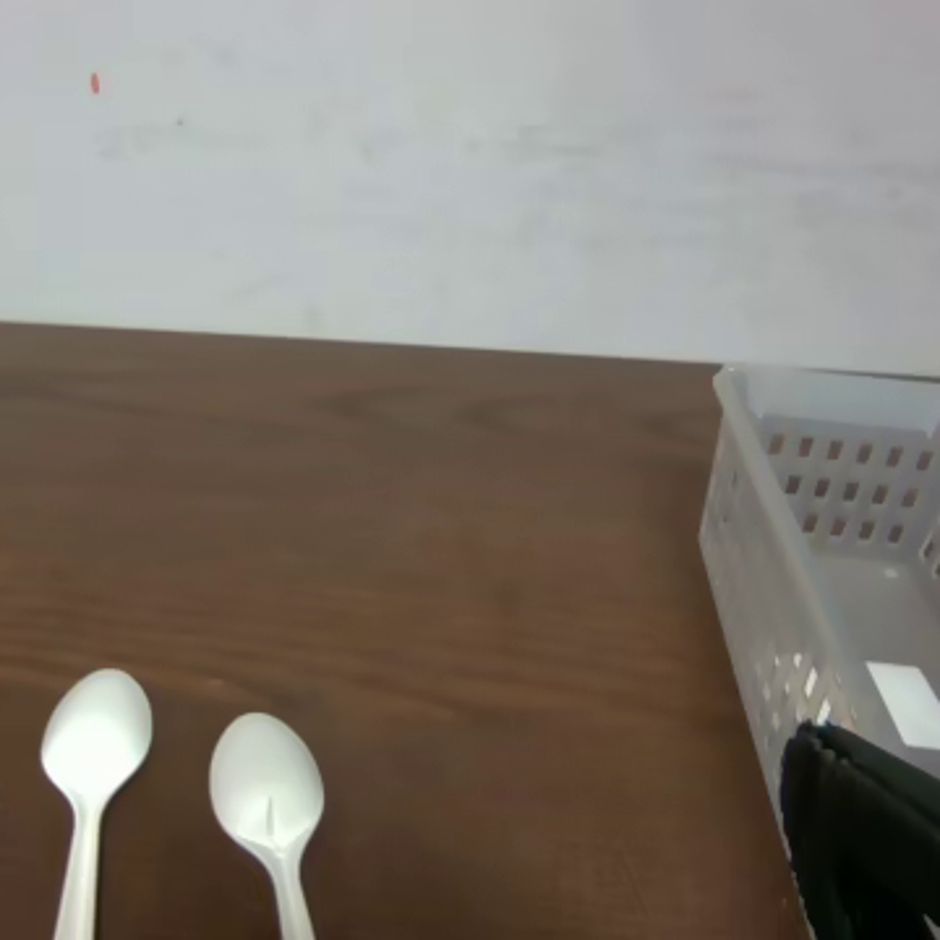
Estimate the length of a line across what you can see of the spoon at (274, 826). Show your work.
Physical size ≈ 2.9 cm
Opposite edges: (223, 826), (314, 826)
Size in the image = 314 - 223 = 91 px
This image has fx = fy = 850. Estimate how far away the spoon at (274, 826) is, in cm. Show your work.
Depth = focal length · physical size / size in the image = 850 · 2.9 / 91 = 27.1 cm
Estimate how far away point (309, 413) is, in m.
0.521
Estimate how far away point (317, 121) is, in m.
0.525
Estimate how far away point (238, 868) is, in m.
0.263
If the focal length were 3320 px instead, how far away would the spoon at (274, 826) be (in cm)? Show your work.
Depth = focal length · physical size / size in the image = 3320 · 2.9 / 91 = 105.8 cm
